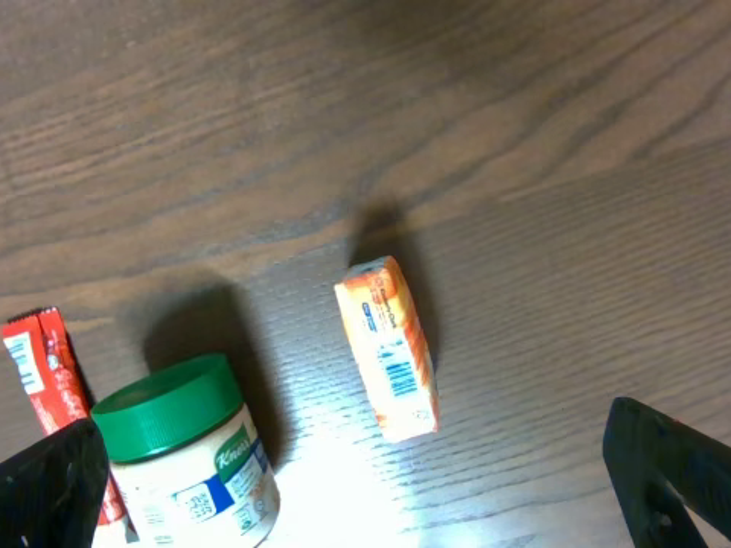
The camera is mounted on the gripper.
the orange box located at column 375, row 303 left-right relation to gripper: Right
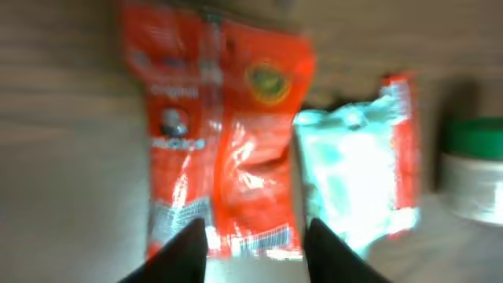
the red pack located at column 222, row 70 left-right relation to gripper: Left
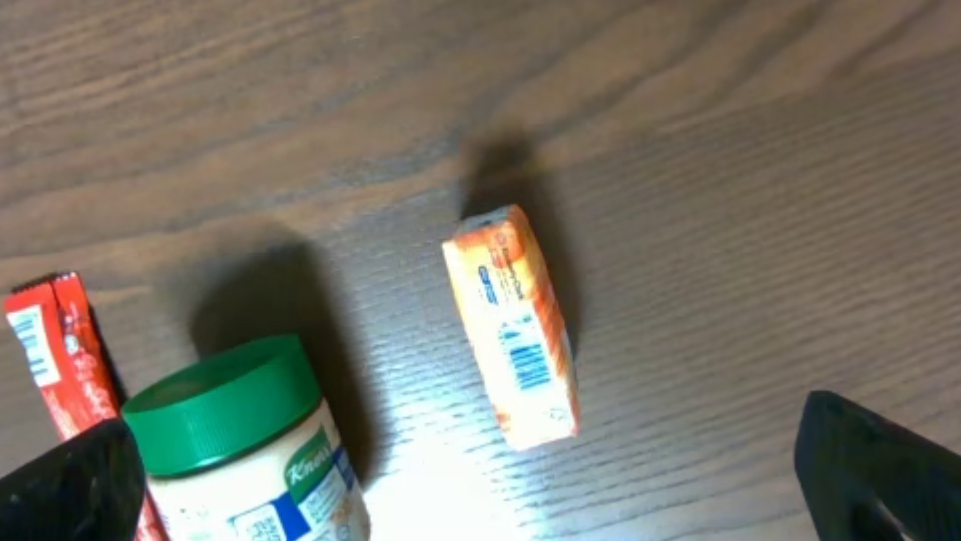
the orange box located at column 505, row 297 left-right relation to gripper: Right
